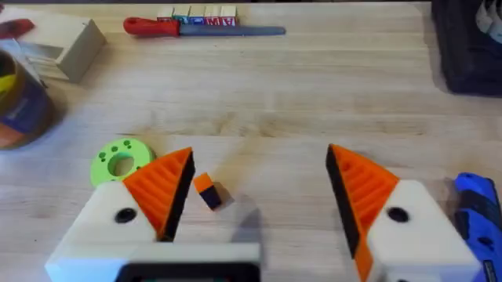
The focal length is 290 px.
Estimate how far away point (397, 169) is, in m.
0.415
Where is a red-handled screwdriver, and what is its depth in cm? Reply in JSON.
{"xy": [203, 28], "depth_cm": 55.1}
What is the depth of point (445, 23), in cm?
49.3
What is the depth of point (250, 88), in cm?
49.3
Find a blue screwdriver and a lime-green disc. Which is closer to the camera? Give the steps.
Blue screwdriver: at (476, 207), depth: about 35.1 cm
Lime-green disc: at (118, 160), depth: about 43.1 cm
Comparison: 35.1 < 43.1
Closer: blue screwdriver
